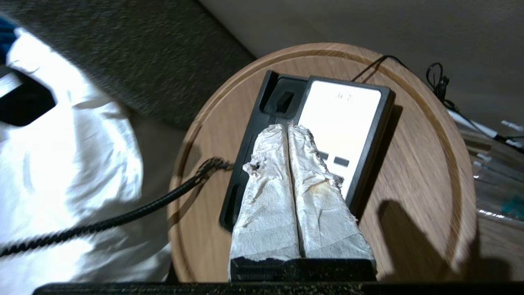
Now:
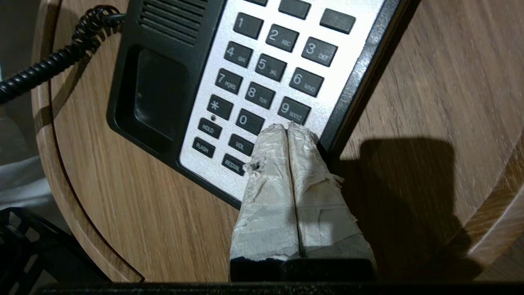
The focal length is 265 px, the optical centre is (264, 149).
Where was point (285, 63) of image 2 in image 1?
hidden
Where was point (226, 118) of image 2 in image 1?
hidden
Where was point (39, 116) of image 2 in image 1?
[171, 218]
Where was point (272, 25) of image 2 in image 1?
hidden
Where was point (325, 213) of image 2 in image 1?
on the gripper
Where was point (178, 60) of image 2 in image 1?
hidden
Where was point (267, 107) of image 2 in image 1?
hidden
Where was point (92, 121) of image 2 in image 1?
[203, 222]
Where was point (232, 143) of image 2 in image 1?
hidden
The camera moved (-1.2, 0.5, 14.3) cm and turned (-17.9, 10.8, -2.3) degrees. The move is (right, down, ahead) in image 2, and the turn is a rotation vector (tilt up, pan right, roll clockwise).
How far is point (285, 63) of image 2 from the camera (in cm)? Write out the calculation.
Same point in image 1: hidden, so can't triangulate
Estimated depth ≈ 12.9 cm
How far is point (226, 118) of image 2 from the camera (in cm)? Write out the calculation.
Same point in image 1: hidden, so can't triangulate
Estimated depth ≈ 14.7 cm
